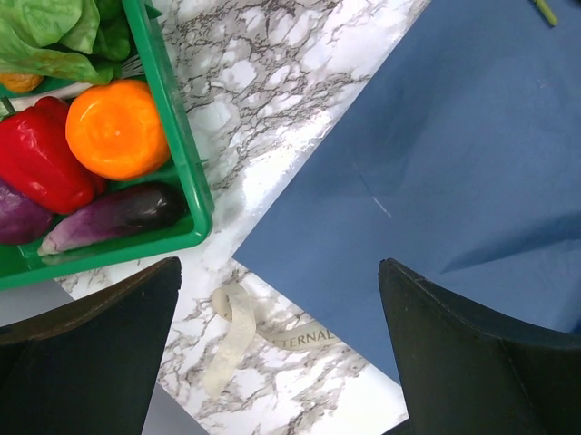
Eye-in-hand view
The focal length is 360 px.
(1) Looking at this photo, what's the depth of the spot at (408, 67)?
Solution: About 29 centimeters.
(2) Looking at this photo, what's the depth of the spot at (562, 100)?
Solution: About 28 centimeters.
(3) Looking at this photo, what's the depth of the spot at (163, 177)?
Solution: About 33 centimeters.
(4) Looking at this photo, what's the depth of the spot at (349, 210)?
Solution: About 32 centimeters.
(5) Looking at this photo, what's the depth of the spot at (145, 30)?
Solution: About 25 centimeters.
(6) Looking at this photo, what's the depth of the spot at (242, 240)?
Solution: About 34 centimeters.
